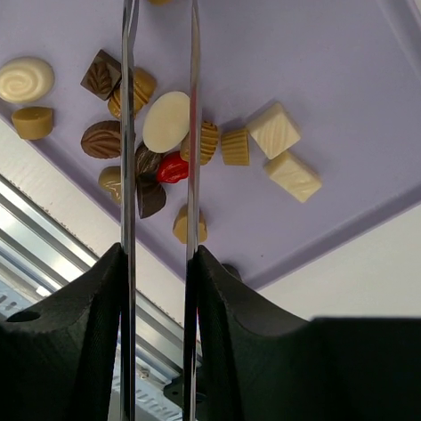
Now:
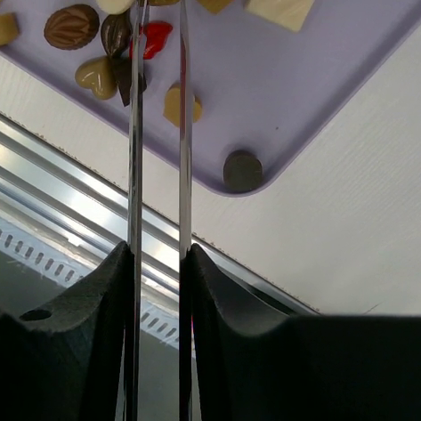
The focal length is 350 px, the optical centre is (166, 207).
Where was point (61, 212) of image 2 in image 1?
[47, 274]
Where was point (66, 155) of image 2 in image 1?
[66, 231]
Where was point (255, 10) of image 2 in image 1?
[275, 179]
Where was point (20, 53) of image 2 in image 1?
[49, 146]
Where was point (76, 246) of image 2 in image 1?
hidden
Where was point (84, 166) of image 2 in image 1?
[81, 244]
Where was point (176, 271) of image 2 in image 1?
[142, 338]
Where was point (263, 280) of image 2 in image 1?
hidden
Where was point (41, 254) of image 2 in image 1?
[14, 303]
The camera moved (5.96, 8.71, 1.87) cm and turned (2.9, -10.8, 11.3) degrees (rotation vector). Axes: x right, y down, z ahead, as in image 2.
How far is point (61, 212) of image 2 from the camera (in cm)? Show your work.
Same point in image 1: (47, 274)
Lens distortion: small
With the camera's turn undone = (47, 274) rotated by (-2.9, 10.8, -11.3) degrees = (132, 304)
Disparity in y = 304 - 212 = 92 px
Pixels from centre = 304 - 207 = 97 px
Depth = (focal length * move down - pixels from centre * move ahead) / disparity = (350 * 8.71 - 97 * 1.87) / 92 = (3048.5 - 181.39) / 92 = 2867.11 / 92 = 31.2 cm
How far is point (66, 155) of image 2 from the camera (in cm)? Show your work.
Same point in image 1: (66, 231)
Lens distortion: small
With the camera's turn undone = (66, 231) rotated by (-2.9, 10.8, -11.3) degrees = (142, 260)
Disparity in y = 260 - 155 = 105 px
Pixels from centre = 260 - 207 = 53 px
Depth = (focal length * move down - pixels from centre * move ahead) / disparity = (350 * 8.71 - 53 * 1.87) / 105 = (3048.5 - 99.11) / 105 = 2949.39 / 105 = 28.1 cm
